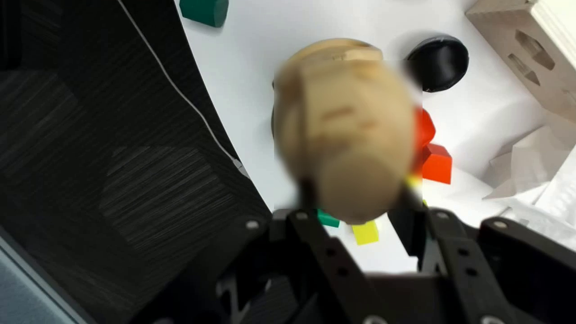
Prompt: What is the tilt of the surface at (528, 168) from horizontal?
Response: Around 89 degrees

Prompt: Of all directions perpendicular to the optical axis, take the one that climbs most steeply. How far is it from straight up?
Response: Around 67 degrees

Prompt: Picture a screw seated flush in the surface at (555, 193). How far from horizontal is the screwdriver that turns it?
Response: Around 84 degrees

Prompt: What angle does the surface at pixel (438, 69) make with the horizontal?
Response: Around 8 degrees

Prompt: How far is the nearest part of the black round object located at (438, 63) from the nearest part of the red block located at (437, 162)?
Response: Around 69 mm

